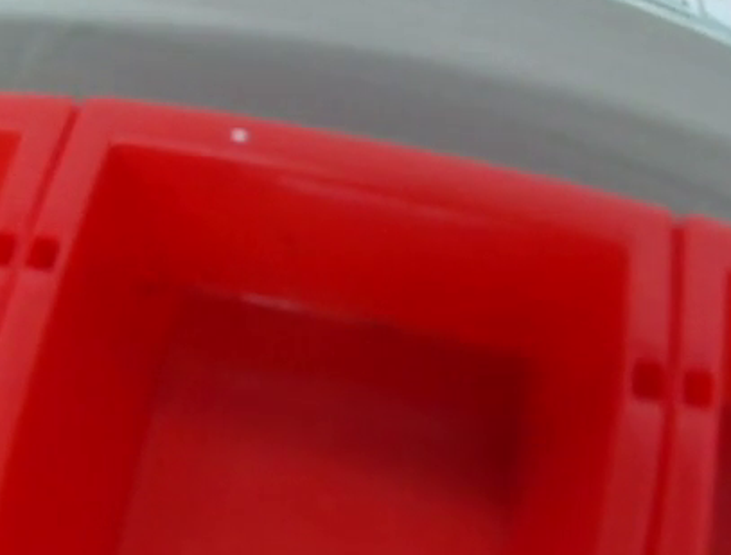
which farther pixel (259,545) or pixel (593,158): Pixel (593,158)
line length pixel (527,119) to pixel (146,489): 16.0 cm
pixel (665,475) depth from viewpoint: 11.8 cm
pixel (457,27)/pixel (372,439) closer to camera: Pixel (372,439)
